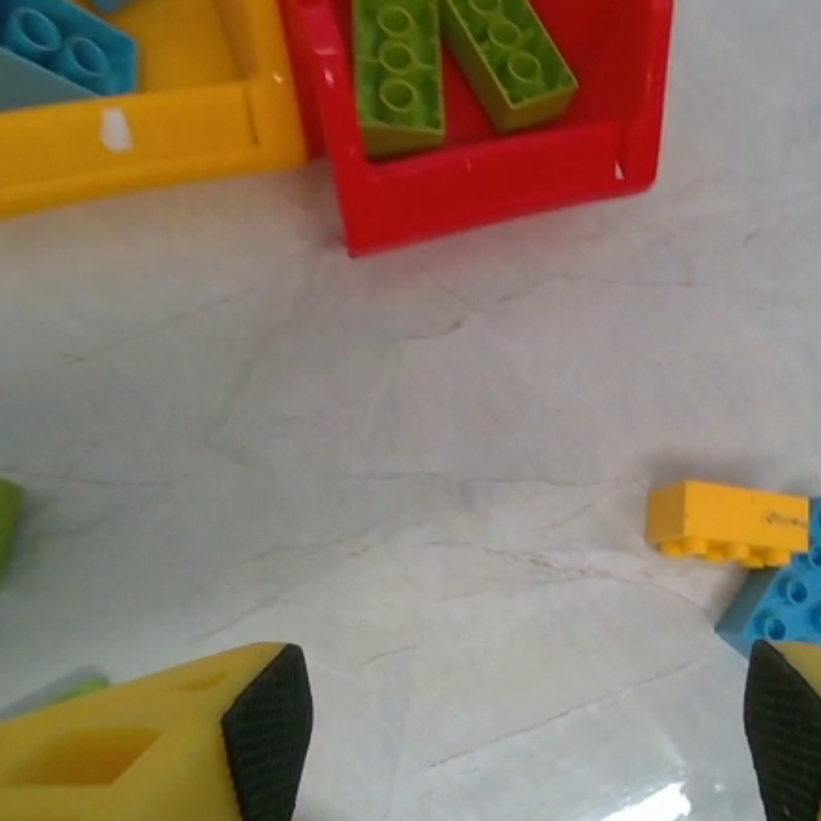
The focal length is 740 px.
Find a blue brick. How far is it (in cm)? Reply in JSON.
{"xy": [799, 576], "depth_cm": 26.3}
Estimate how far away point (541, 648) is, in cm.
25.3
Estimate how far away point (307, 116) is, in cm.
23.9
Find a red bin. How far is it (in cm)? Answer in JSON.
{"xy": [498, 199], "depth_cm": 25.4}
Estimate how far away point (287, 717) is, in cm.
8.5
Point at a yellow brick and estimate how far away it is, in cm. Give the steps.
Position in the image: (724, 520)
Endpoints: (646, 514), (809, 534)
Apparent span = sqrt((809 - 646)**2 + (534 - 514)**2) = 164 px
Actual span ~ 5.7 cm
Distance from the camera = focal length * actual span / apparent span = 740 * 5.7 / 164 = 25.7 cm
